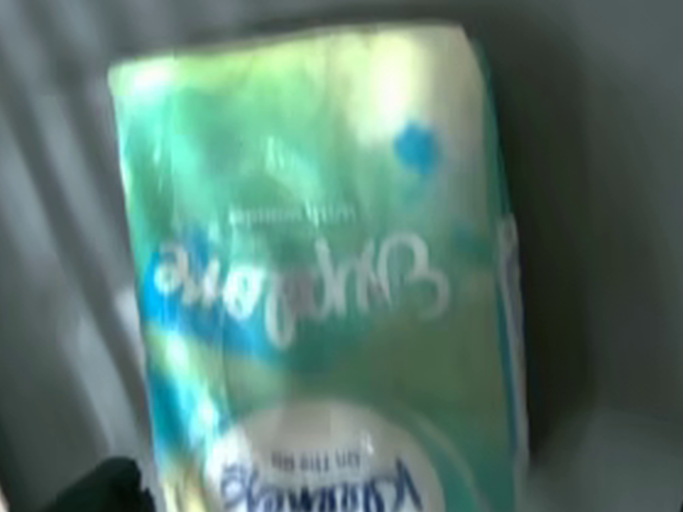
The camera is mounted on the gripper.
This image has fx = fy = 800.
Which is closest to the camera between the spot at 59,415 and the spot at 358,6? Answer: The spot at 358,6 is in front.
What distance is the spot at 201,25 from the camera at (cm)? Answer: Roughly 14.1 centimeters from the viewpoint.
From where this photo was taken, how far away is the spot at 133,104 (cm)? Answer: Somewhere near 12.0 centimeters.
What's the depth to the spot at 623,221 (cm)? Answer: Approximately 12.8 centimeters.
